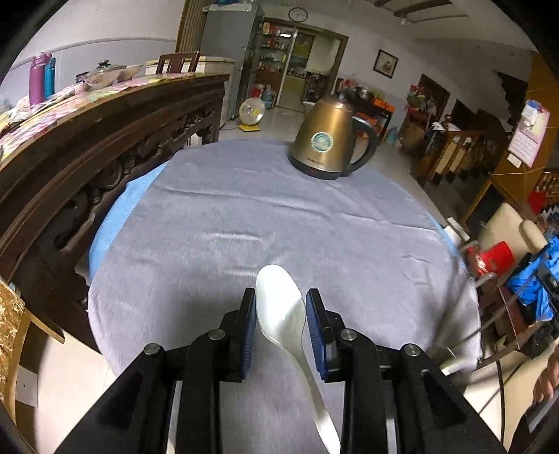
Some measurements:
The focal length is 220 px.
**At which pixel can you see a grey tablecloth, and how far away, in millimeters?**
(279, 216), 399 mm

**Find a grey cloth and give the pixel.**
(244, 216)

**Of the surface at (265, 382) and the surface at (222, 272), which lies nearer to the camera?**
Comparing the surface at (265, 382) with the surface at (222, 272), the nearer to the camera is the surface at (265, 382).

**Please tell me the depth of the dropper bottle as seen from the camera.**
I can't spot any dropper bottle.

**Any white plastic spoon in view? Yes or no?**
Yes.

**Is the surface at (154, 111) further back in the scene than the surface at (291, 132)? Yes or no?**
No.

